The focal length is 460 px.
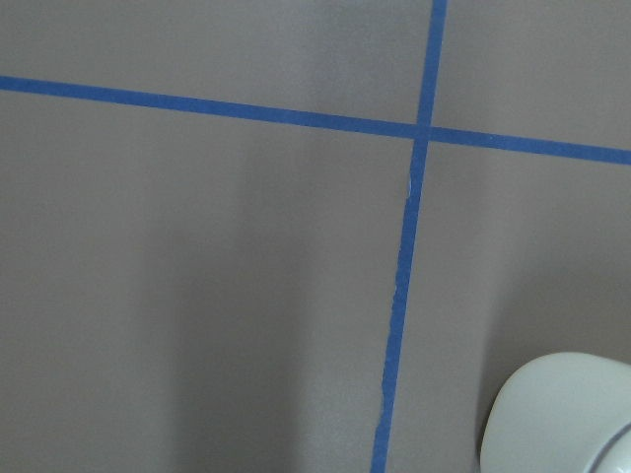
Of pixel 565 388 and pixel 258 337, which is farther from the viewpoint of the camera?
pixel 258 337

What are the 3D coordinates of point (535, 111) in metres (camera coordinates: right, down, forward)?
(0.152, -0.086, 0.316)

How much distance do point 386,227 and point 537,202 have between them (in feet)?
0.346

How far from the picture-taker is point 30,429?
12.93 inches

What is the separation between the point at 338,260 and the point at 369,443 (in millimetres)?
130

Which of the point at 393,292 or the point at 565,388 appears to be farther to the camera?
the point at 393,292

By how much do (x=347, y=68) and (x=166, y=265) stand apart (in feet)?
0.623

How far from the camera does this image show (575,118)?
1.035ft

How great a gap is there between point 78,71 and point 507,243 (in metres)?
0.329

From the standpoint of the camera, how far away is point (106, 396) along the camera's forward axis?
12.85 inches

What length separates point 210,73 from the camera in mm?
324

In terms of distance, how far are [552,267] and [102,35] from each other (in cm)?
35.9

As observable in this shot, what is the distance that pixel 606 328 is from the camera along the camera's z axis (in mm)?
314

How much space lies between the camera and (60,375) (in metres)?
0.328

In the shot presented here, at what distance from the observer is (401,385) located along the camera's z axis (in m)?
0.319

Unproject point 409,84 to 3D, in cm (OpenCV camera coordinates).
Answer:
(6.5, -10.6, 31.9)

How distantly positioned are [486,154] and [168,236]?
0.759 ft

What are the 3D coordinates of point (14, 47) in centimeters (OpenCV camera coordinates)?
(-22.0, -13.6, 33.0)

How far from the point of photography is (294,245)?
322 mm

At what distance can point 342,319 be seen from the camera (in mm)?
321

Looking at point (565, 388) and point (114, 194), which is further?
point (114, 194)
